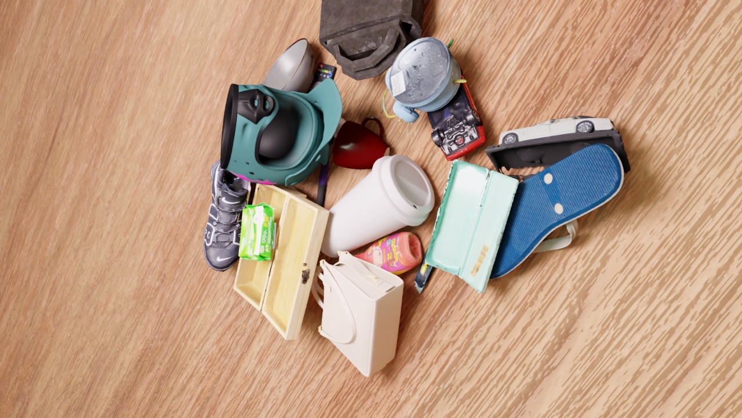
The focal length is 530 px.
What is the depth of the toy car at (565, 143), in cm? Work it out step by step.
Edge pixels: (485, 149), (625, 152)
Physical size across the view ≈ 21.2 cm
Apparent size = √((625 - 485)² + (152 - 149)²) = 140 px
Distance = focal length × physical size / apparent size = 530 × 21.2 / 140 = 80.3 cm
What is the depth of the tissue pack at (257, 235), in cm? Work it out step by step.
Edge pixels: (261, 203), (256, 260)
Physical size across the view ≈ 11.3 cm
Apparent size = √((261 - 256)² + (260 - 203)²) = 57 px
Distance = focal length × physical size / apparent size = 530 × 11.3 / 57 = 105.1 cm
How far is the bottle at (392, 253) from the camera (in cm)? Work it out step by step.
Edge pixels: (364, 260), (416, 235)
Physical size across the view ≈ 10.5 cm
Apparent size = √((416 - 364)² + (260 - 235)²) = 58 px
Distance = focal length × physical size / apparent size = 530 × 10.5 / 58 = 95.9 cm
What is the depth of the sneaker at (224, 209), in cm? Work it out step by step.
Edge pixels: (231, 173), (220, 271)
Physical size across the view ≈ 20.8 cm
Apparent size = √((231 - 220)² + (271 - 173)²) = 99 px
Distance = focal length × physical size / apparent size = 530 × 20.8 / 99 = 111.4 cm
